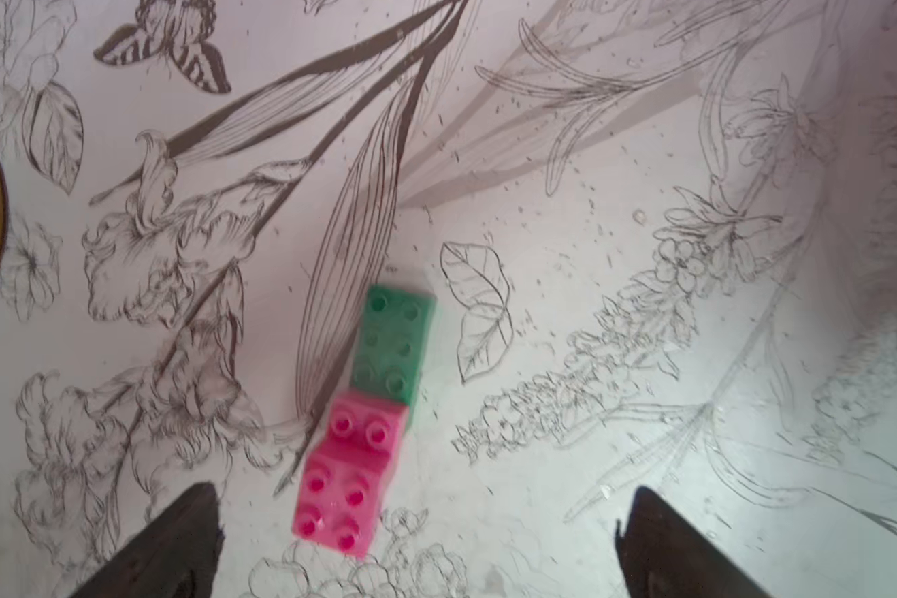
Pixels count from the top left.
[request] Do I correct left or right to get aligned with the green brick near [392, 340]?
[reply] Left
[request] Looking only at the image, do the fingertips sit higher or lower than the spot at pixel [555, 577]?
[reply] Higher
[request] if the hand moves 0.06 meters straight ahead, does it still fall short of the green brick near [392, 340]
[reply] Yes
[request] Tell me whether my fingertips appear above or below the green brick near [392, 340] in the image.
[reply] Below
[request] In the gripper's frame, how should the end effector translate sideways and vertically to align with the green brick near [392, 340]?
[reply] Left 0.015 meters; down 0.045 meters
